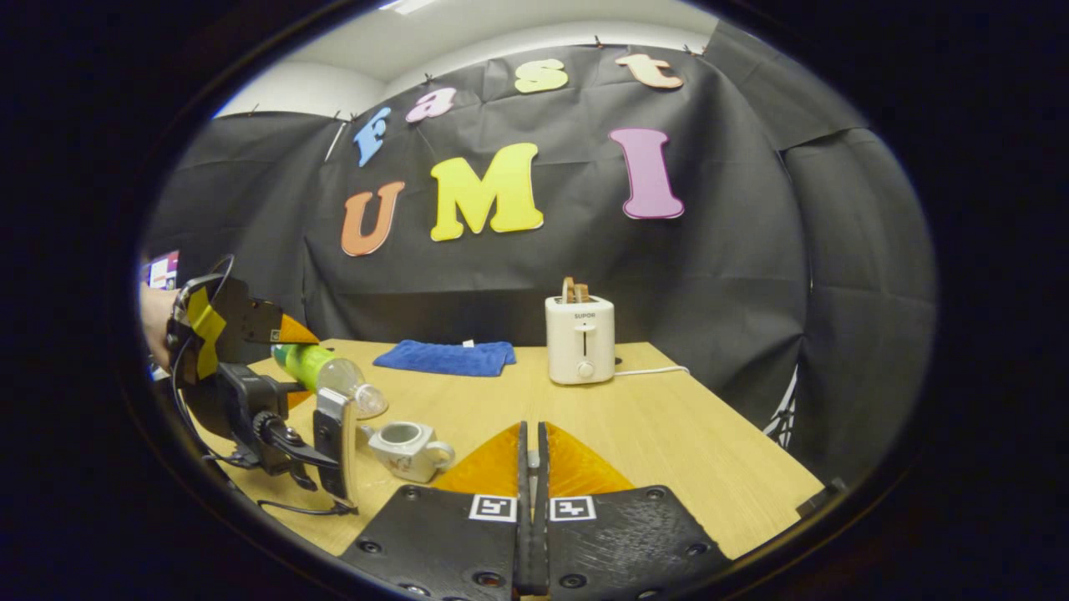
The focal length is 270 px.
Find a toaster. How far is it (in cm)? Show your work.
Pixel: (580, 338)
Endpoints: (547, 341), (615, 339)
Apparent size = √((615 - 547)² + (341 - 339)²) = 68 px
True size ≈ 12.2 cm
Depth = focal length · true size / apparent size = 270 · 12.2 / 68 = 48.4 cm
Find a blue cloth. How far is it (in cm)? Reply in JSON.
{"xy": [445, 357], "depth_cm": 65.4}
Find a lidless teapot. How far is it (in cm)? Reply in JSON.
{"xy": [409, 449], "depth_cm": 20.4}
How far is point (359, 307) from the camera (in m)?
0.89
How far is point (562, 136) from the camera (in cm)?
60.8
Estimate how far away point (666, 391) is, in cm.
42.1
